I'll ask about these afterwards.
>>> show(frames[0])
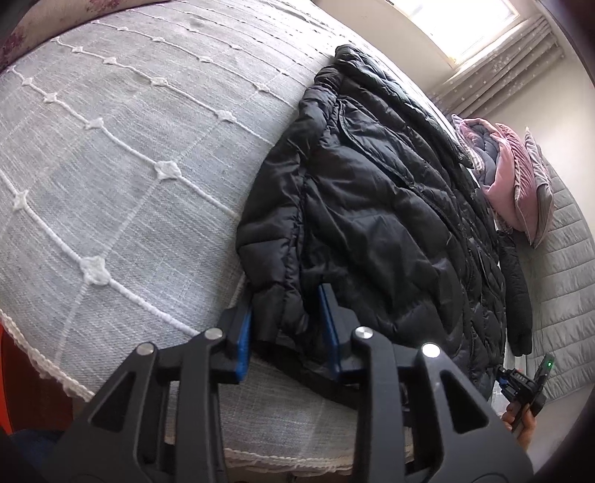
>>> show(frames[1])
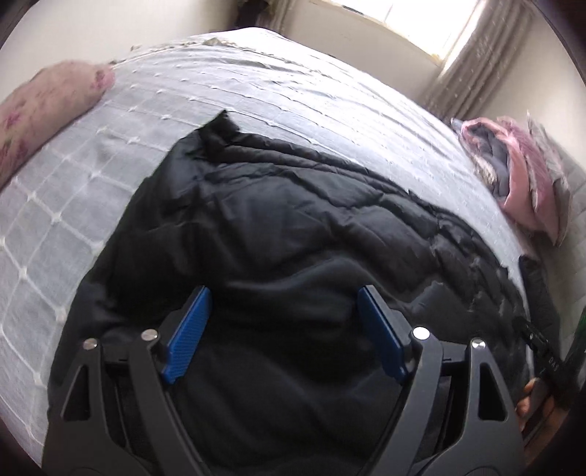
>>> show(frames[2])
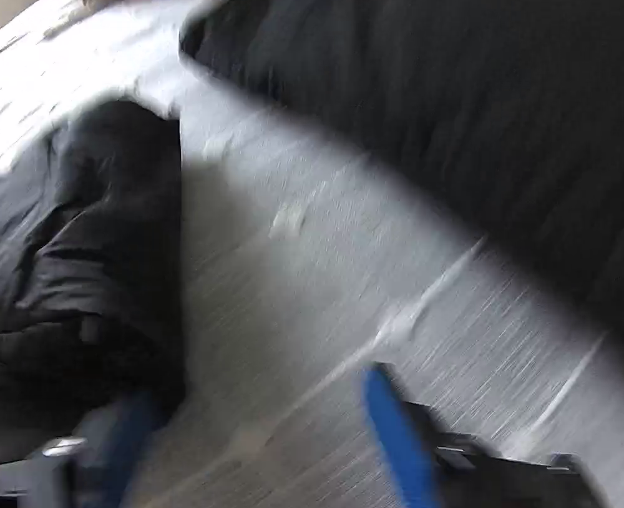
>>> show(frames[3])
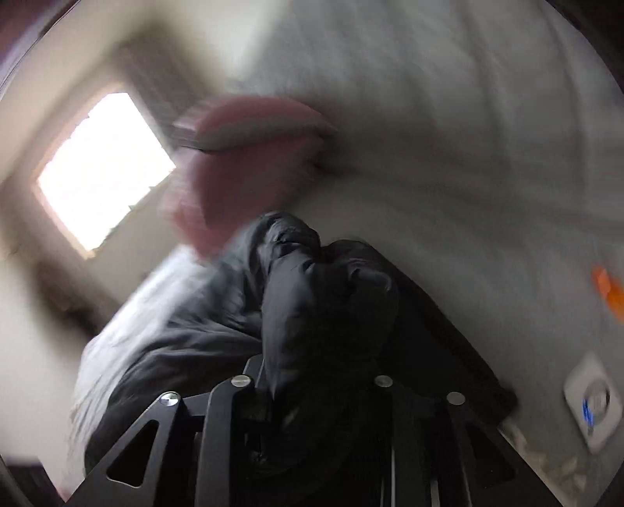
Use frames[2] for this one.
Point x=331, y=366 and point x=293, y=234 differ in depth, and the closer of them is point x=331, y=366.
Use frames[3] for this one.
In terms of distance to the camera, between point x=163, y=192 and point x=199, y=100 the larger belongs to point x=163, y=192.
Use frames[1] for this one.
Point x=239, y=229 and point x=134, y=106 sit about 32.0cm from each other.
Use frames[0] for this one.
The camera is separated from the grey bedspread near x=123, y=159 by 10.7cm.
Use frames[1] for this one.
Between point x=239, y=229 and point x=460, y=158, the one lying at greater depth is point x=460, y=158.
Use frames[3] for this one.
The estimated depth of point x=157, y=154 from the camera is 176.4cm.
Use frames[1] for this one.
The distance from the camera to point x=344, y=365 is 12.1cm.
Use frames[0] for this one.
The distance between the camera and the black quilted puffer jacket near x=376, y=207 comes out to 16.3cm.
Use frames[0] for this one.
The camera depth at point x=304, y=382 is 11.0cm.
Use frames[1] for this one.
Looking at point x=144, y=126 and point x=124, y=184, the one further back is point x=144, y=126.
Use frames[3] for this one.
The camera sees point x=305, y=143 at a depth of 64.8cm.
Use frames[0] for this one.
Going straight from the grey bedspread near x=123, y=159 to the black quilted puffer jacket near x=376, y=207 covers 17.7cm.
